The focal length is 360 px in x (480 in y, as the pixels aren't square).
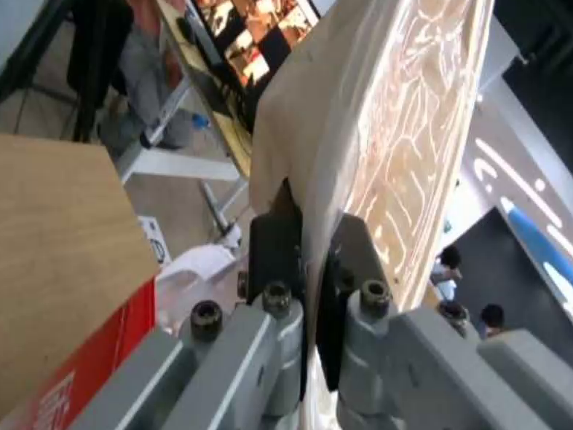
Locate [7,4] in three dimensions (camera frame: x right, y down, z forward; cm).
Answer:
(-63.3, -35.8, 76.3)

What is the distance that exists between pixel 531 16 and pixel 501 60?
48.1 cm

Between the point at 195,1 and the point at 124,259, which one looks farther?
the point at 195,1

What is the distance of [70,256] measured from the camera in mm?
496

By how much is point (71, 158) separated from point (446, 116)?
0.615 metres

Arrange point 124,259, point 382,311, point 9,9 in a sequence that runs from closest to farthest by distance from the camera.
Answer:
point 382,311
point 124,259
point 9,9

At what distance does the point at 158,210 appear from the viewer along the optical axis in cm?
197.5

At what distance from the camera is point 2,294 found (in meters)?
0.392

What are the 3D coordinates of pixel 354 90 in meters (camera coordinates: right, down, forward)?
(0.022, -0.030, 0.116)

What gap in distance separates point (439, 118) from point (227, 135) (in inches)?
44.94

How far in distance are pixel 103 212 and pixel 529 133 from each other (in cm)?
599.5

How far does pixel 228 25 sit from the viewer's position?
4.466ft

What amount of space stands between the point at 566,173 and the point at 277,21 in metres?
5.417

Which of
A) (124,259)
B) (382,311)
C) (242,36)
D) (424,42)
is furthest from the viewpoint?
(242,36)

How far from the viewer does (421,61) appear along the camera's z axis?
6.75 inches

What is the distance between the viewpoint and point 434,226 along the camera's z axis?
0.190 m

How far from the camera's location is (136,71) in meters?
1.505

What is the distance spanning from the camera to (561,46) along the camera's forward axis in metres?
4.484

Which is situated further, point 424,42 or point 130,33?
point 130,33

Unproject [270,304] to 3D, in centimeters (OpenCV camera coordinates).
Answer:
(-0.4, 1.8, 9.6)

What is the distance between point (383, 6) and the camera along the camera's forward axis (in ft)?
0.394

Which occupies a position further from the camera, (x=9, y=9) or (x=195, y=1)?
(x=195, y=1)

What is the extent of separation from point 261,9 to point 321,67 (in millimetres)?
1297
